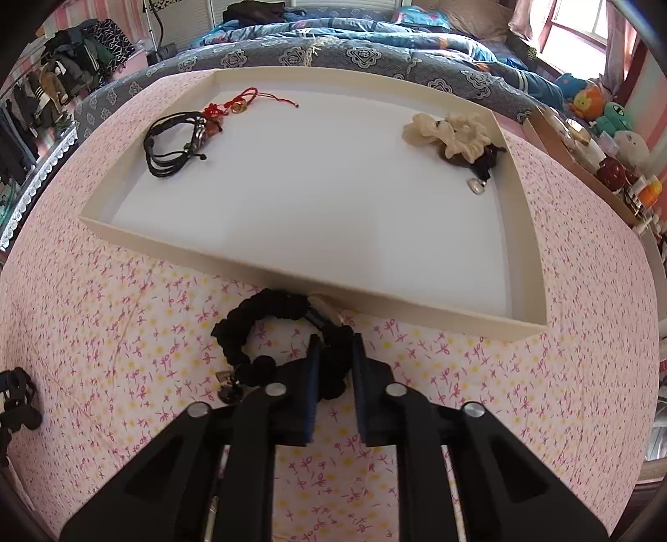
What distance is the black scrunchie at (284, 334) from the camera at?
132 mm

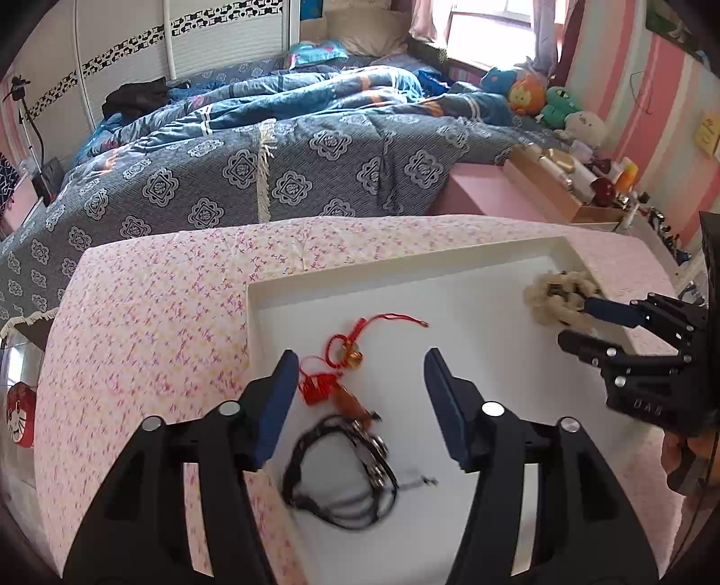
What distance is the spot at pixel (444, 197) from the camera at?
562 mm

